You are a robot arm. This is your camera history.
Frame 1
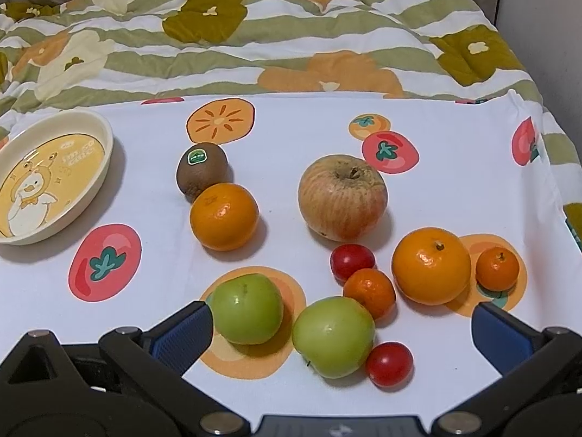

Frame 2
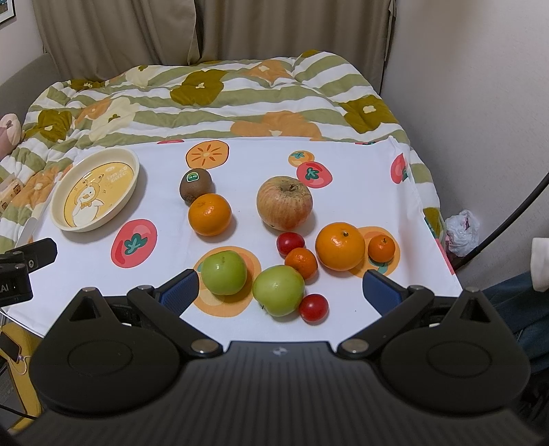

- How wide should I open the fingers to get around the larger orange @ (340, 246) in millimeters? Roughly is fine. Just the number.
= 61
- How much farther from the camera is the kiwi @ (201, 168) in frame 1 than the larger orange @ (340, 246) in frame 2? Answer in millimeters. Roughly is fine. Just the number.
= 66
